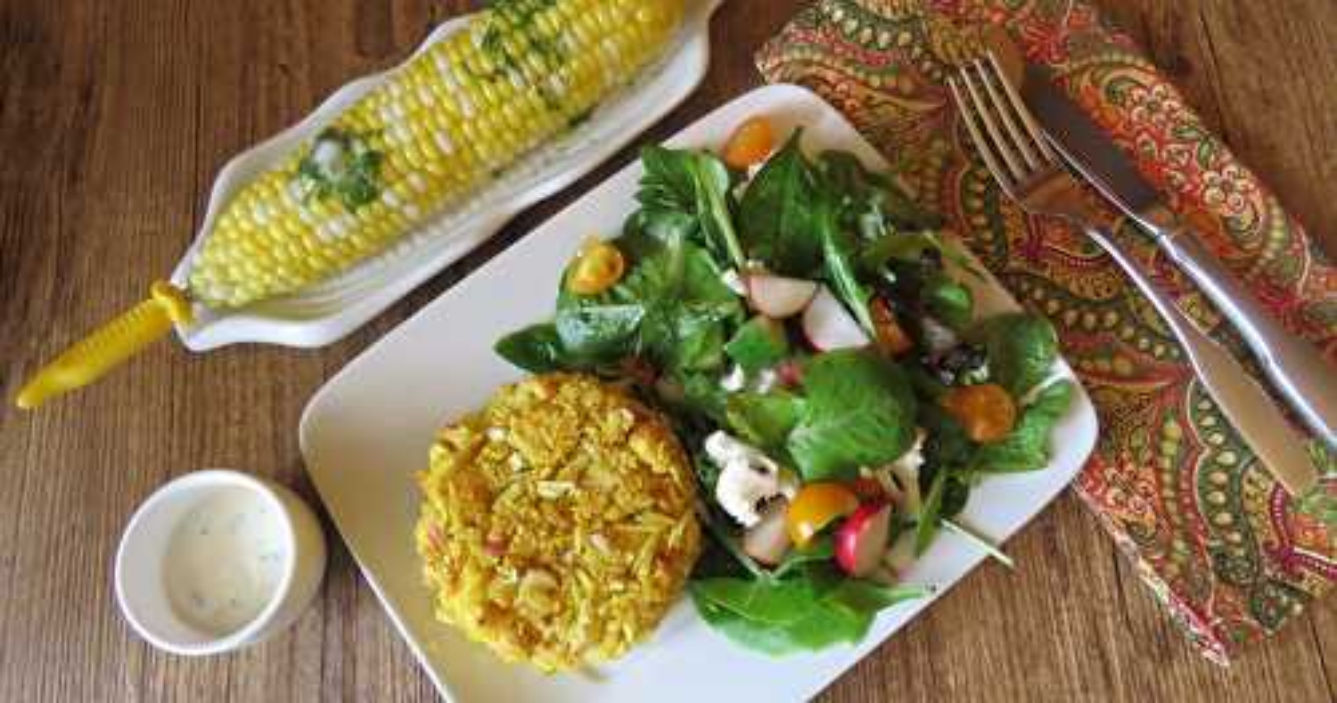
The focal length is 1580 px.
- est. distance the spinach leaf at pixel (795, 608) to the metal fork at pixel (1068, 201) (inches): 6.9
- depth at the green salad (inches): 20.1
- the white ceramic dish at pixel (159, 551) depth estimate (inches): 20.7
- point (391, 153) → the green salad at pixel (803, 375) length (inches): 6.4
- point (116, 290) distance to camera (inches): 23.0
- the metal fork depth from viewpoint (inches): 21.8
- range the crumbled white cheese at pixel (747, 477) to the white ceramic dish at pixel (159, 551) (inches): 7.8
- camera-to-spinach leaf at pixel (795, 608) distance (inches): 19.9
